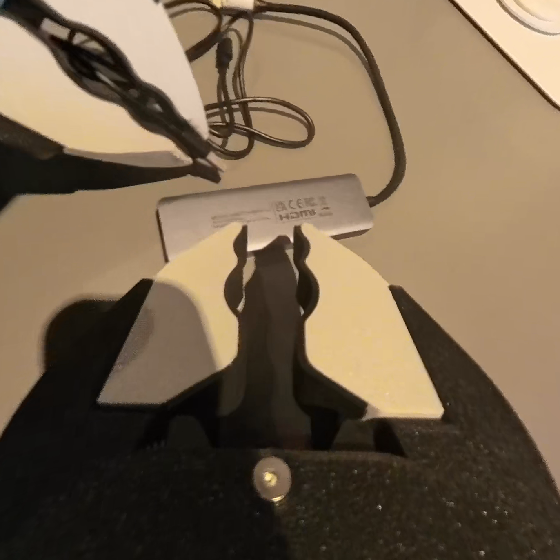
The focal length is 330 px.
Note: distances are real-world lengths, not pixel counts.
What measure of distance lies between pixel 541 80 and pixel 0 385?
0.40 meters

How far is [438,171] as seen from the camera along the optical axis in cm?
21.1

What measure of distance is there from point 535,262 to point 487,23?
8.38 inches

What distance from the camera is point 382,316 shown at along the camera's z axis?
8.3cm

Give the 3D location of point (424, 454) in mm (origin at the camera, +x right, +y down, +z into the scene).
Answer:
(24, 28, 59)

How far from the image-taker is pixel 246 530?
0.154ft

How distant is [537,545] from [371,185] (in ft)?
0.57

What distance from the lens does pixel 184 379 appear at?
0.223 ft

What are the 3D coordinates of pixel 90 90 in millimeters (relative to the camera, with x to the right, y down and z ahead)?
(-67, -68, 108)

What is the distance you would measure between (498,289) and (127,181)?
214 millimetres

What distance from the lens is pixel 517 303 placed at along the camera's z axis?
19.9cm

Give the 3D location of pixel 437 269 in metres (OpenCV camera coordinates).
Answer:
(0.090, -0.008, 0.191)

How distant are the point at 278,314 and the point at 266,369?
0.084ft

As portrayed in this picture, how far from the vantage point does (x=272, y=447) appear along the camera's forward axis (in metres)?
0.15

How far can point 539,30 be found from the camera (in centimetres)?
27.5

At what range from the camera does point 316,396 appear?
0.245 feet

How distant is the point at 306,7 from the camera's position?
20.2cm
